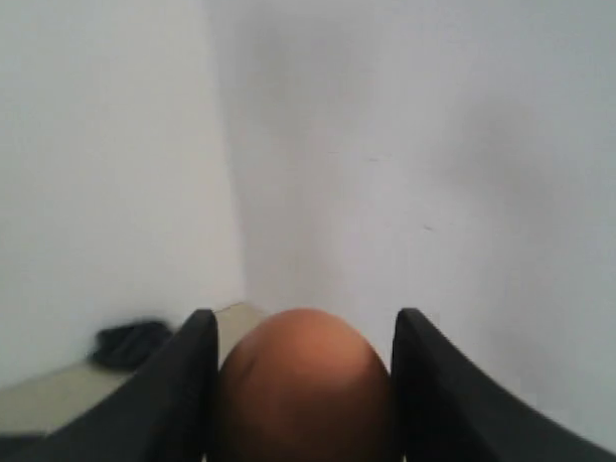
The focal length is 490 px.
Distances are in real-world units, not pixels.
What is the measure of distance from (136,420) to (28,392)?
3.269ft

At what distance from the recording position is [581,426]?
649mm

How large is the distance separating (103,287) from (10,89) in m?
0.39

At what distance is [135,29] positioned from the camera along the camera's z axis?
0.87 meters

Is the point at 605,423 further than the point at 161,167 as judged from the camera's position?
No

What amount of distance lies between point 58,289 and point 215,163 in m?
0.38

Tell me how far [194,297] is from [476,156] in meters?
0.71

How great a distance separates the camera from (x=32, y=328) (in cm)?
90.3

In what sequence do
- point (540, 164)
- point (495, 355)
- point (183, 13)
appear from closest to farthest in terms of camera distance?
point (540, 164), point (495, 355), point (183, 13)

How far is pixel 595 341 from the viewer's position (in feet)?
1.96

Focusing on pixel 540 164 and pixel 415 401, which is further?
pixel 540 164

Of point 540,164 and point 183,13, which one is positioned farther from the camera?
point 183,13

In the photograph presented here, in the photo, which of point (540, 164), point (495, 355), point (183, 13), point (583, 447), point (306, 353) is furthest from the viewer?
point (183, 13)

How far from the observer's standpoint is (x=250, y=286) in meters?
1.16

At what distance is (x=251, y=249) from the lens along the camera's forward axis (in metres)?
1.11

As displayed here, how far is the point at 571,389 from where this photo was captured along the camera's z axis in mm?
643

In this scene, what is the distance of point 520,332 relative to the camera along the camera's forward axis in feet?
2.20

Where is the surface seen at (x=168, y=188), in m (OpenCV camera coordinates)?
(-0.279, -0.085, 0.992)

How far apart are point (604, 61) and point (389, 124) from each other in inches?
11.18

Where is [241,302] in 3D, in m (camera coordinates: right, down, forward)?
(-0.160, 0.171, 1.196)

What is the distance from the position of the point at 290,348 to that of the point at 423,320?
0.03 m

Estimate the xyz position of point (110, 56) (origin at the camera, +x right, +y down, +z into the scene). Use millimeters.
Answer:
(-342, -301, 855)

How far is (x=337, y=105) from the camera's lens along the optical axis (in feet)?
2.54
